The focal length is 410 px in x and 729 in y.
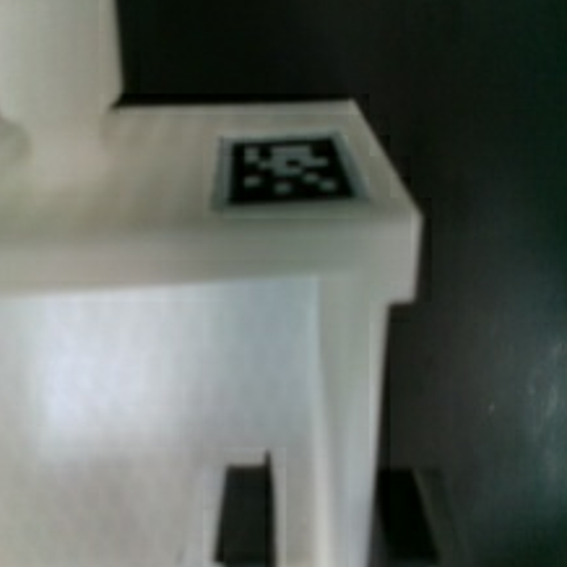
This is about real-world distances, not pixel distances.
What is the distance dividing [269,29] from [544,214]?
0.252ft

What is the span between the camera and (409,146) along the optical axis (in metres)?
0.100

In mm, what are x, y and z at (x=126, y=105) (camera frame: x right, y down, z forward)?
(-36, -23, 94)

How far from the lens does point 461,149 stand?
0.332ft

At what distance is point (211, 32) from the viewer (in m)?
0.090

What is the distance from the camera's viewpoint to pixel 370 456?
0.122 meters

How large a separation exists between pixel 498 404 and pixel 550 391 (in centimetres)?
1.6

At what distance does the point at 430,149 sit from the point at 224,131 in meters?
0.050

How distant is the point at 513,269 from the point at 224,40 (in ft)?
0.271

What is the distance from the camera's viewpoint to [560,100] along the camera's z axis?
0.327ft

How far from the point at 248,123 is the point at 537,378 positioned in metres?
0.094

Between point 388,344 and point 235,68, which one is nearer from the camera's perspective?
point 235,68

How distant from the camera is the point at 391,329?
0.369ft

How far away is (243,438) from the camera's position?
0.395 feet

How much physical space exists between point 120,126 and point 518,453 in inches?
4.91

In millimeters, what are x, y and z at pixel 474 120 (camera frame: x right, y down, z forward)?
(47, -22, 99)

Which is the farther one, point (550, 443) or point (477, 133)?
point (550, 443)

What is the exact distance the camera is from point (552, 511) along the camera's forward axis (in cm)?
13.4

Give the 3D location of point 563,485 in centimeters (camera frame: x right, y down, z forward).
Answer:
(9.0, 3.7, 13.2)

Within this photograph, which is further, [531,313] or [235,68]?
[531,313]

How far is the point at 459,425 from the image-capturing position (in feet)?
0.402
